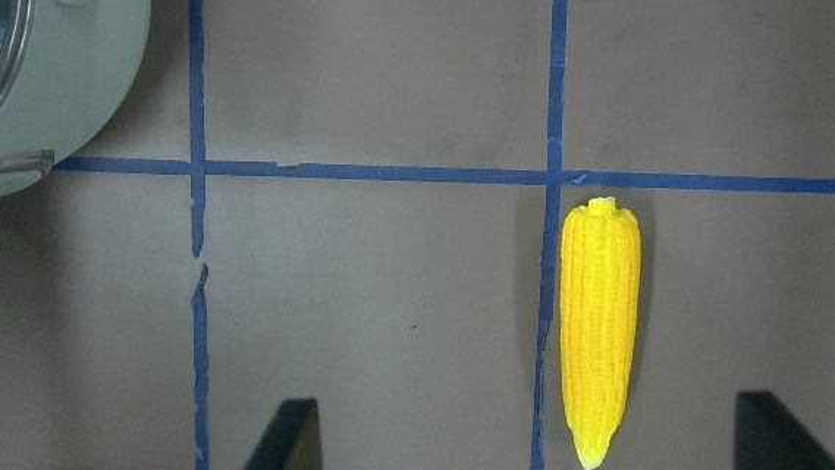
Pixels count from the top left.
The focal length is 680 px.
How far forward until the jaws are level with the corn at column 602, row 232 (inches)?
10.4 in
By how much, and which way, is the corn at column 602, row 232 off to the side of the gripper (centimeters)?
6.6 cm right
